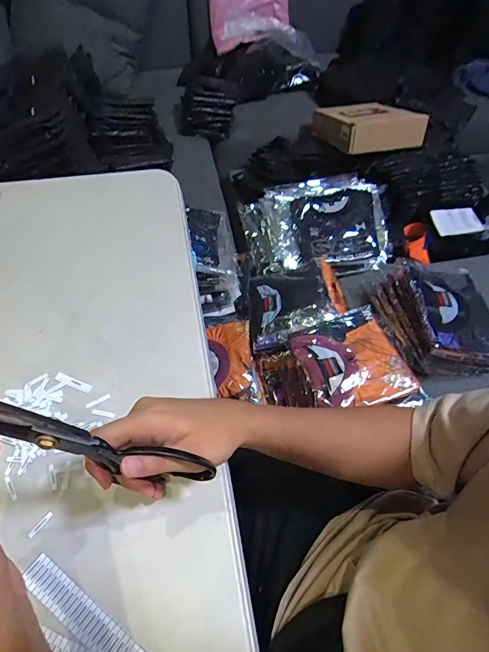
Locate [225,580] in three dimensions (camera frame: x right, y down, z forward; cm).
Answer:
(-1.6, 22.3, 32.1)

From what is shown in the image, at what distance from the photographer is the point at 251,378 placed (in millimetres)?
807

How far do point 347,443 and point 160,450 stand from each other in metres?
0.214

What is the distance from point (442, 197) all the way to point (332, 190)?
41.6 centimetres

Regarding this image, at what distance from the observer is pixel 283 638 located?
1.299 feet

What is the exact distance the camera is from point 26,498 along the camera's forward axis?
0.353 metres

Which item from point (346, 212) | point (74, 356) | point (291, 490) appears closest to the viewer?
point (74, 356)

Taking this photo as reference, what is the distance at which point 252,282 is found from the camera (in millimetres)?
904

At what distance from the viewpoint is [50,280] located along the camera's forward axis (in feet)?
1.679

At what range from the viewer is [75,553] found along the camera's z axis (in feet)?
1.077

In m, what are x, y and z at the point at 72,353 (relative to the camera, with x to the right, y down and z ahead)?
(-0.202, 0.033, 0.455)

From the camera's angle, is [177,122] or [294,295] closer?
[294,295]

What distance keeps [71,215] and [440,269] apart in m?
0.774

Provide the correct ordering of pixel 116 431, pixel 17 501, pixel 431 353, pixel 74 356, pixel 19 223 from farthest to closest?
pixel 431 353 > pixel 19 223 > pixel 74 356 > pixel 17 501 > pixel 116 431

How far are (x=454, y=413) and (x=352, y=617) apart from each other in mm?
223

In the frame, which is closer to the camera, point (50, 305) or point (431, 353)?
point (50, 305)

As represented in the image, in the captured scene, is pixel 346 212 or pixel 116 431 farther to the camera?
pixel 346 212

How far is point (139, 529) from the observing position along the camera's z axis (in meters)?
0.342

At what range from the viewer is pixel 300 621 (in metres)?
0.408

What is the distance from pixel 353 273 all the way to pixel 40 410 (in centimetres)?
80.8

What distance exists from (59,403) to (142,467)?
18.1cm

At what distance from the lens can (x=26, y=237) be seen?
54.5 cm

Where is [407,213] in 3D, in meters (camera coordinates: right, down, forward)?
(0.471, -0.319, 1.212)
